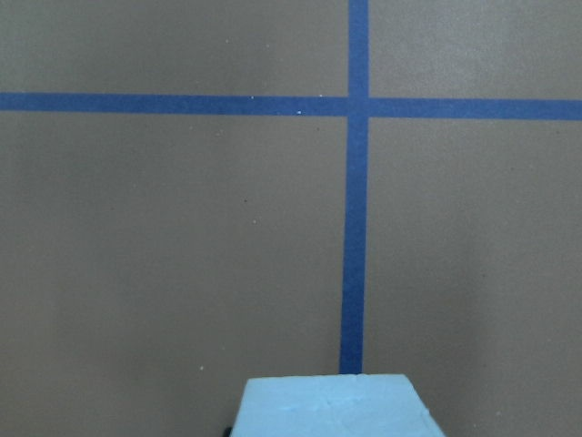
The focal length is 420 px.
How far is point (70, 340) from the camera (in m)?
0.20
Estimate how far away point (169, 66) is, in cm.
21.3
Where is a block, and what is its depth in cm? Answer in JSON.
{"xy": [332, 405], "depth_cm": 13.0}
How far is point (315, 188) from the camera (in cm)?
19.9
